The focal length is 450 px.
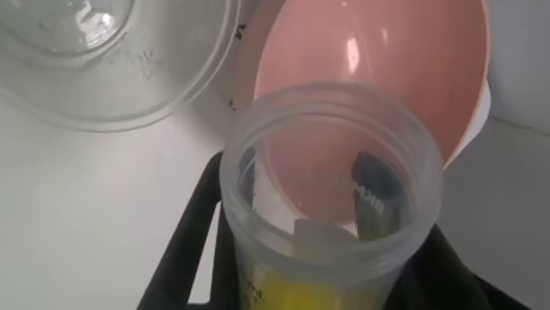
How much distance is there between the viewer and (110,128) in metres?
0.240

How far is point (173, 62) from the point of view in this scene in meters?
0.246

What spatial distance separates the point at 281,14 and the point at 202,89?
87mm

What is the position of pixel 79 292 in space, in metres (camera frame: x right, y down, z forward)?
(-0.117, 0.083, 0.261)

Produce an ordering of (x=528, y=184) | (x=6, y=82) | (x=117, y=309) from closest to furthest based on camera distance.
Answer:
(x=6, y=82) → (x=117, y=309) → (x=528, y=184)

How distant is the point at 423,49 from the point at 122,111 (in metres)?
0.178

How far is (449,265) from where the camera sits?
0.088 m

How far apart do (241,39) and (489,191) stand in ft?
1.244

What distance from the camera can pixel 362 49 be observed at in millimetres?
276

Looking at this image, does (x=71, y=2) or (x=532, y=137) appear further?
(x=532, y=137)

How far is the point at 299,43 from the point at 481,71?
4.12 inches

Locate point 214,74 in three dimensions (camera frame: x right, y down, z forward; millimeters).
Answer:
(-35, -46, 260)

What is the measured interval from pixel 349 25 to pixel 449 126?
3.38 inches

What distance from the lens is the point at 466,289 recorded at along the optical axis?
82 mm

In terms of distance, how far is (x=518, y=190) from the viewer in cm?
46.8

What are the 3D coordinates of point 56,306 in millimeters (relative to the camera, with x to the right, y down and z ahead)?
(-130, 90, 257)

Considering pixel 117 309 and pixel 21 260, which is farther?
pixel 117 309

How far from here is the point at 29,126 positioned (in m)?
0.219

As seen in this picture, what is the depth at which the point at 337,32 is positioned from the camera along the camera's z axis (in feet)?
0.888

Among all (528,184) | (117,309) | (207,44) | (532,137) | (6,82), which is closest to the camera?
(6,82)

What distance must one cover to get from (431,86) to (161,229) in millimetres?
189

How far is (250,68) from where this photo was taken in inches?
8.06

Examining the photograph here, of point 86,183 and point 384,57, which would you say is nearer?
point 86,183
